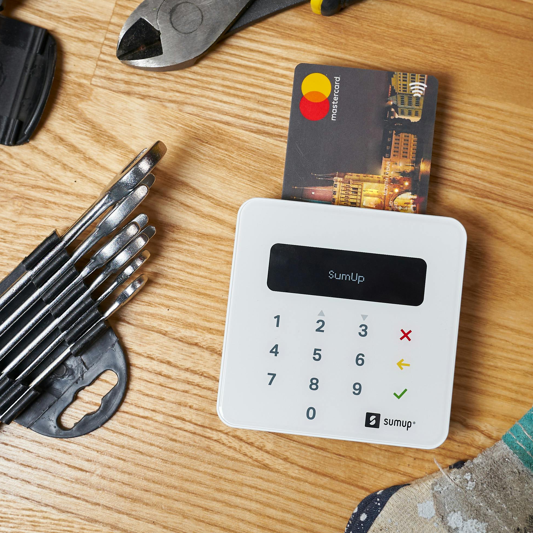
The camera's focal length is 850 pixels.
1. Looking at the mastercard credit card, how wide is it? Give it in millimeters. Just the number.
53
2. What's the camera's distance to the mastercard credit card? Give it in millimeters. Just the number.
310
